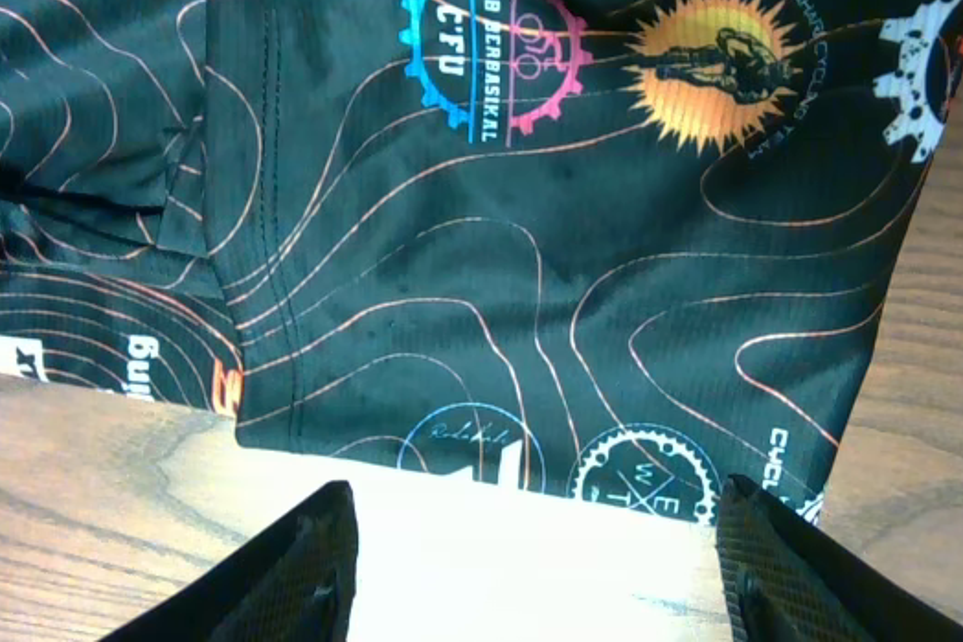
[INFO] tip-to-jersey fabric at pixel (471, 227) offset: left 16 mm, up 28 mm, forward 71 mm
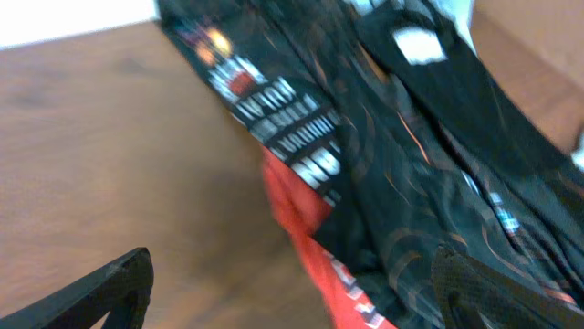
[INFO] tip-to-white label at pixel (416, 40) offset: right 136 mm, up 59 mm, forward 274 mm
